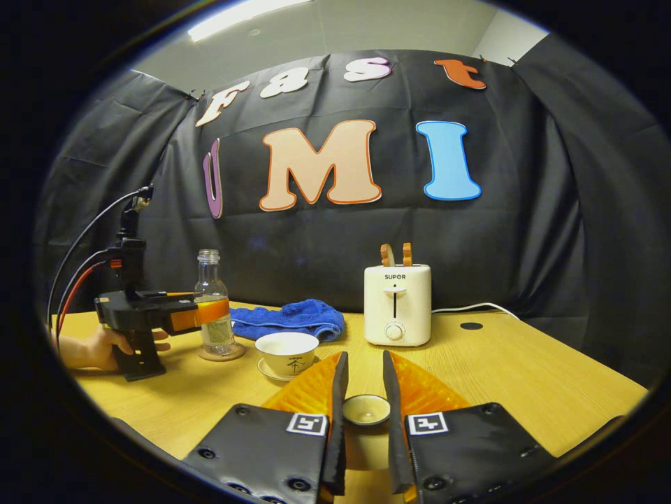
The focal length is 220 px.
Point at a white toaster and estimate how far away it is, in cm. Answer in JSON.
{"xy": [397, 285], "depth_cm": 38.5}
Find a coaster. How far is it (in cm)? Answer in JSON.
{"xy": [238, 352], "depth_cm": 32.2}
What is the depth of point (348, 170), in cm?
60.2
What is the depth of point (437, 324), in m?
0.52
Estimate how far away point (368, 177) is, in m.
0.60
